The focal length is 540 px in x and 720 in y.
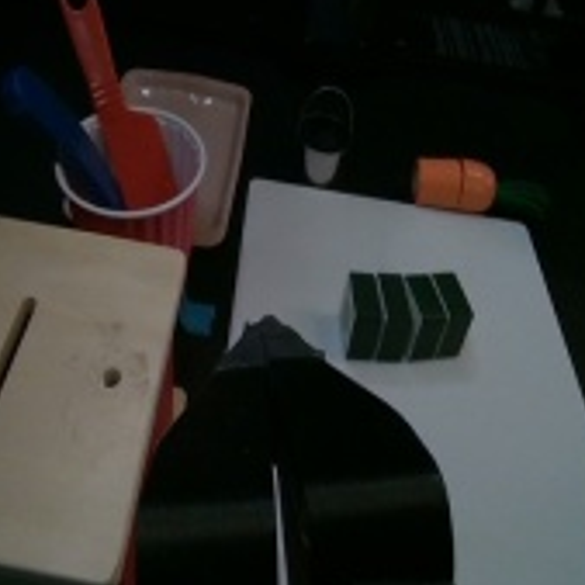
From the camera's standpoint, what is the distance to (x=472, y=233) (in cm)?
45.3

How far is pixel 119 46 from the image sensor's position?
59.0 centimetres

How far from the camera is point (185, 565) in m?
0.075

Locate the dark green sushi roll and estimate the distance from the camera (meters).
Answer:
(403, 316), 0.338 meters

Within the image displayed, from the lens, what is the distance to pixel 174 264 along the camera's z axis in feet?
0.830

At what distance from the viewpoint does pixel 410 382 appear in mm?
353

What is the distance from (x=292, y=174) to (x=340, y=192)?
45 mm

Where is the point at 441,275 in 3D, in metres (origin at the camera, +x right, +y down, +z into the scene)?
(0.098, -0.009, 0.362)

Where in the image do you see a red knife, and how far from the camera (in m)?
(98, 67), 0.319 m

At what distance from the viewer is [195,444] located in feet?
0.315

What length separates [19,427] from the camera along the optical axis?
19.4 cm

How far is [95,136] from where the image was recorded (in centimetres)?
32.7

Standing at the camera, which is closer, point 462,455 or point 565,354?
point 462,455

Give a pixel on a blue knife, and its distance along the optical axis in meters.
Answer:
(50, 112), 0.275 meters

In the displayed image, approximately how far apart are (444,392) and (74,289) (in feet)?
0.764

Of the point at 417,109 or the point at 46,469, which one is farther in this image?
the point at 417,109

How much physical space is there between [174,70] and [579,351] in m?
0.431

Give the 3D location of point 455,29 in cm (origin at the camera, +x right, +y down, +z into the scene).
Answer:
(21.4, -26.1, 70.9)

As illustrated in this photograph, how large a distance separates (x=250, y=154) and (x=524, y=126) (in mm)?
296

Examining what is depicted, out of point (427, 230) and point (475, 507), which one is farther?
point (427, 230)
